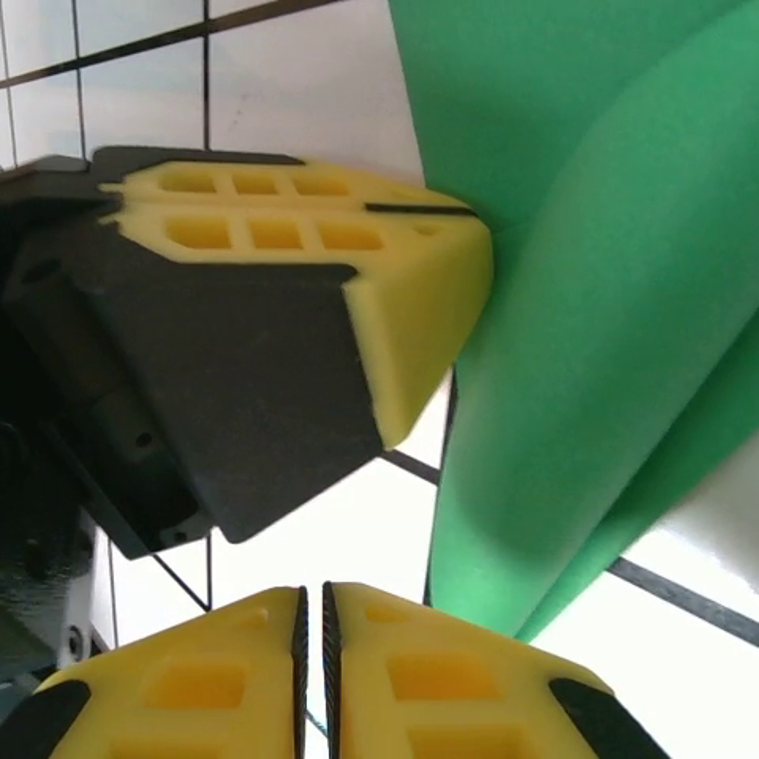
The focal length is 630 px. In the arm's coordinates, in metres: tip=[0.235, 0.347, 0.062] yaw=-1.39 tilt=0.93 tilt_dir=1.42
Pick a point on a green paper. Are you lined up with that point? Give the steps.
Green paper: pixel (625, 141)
Spot straight below the gripper: (476, 543)
Gap right in the image ~ 0.019 m
Gap up in the image ~ 0.069 m
Image right, in the arm's axes = (cos(yaw), sin(yaw)) = (cos(-1.39), sin(-1.39)) = (0.180, -0.984)
Image up, in the arm's axes = (-sin(yaw), cos(yaw)) = (0.984, 0.180)
Move = gap right * image right + gap up * image up = 0.019 * (0.180, -0.984) + 0.069 * (0.984, 0.180) = (0.071, -0.006) m
Goal = tip + move = (0.235, 0.347) + (0.071, -0.006) = (0.306, 0.341) m
Distance to move = sqrt(0.071**2 + (-0.006)**2) = 0.071 m
Lined up (within 0.02 m)? 0.071 >= 0.02, so no
